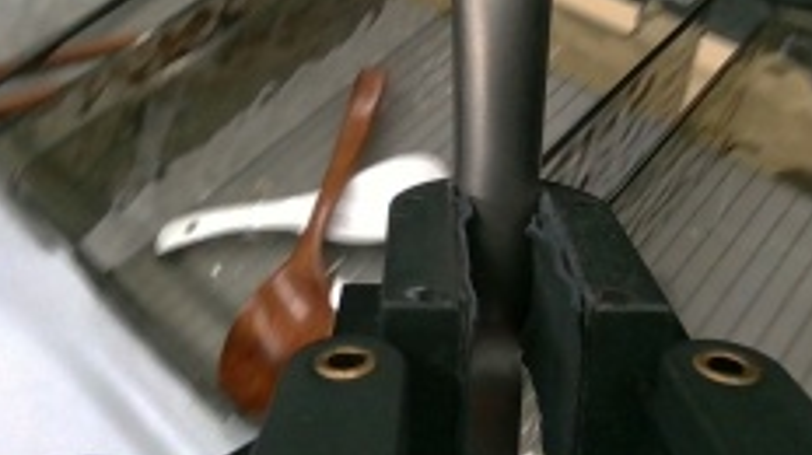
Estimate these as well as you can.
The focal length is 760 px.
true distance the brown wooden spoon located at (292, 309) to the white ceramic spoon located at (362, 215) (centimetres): 6
